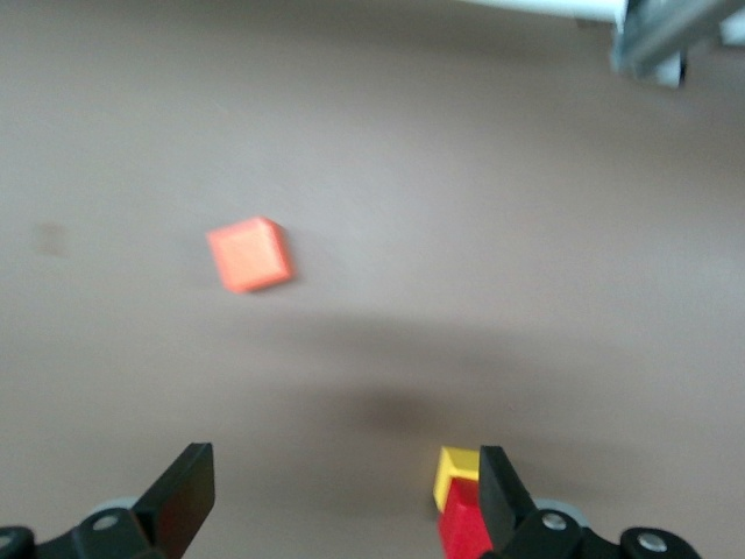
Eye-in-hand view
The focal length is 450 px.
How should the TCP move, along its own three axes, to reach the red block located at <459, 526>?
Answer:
right by 2.9 inches, down by 5.5 inches, forward by 6.6 inches
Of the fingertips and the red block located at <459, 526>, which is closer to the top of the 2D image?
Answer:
the fingertips
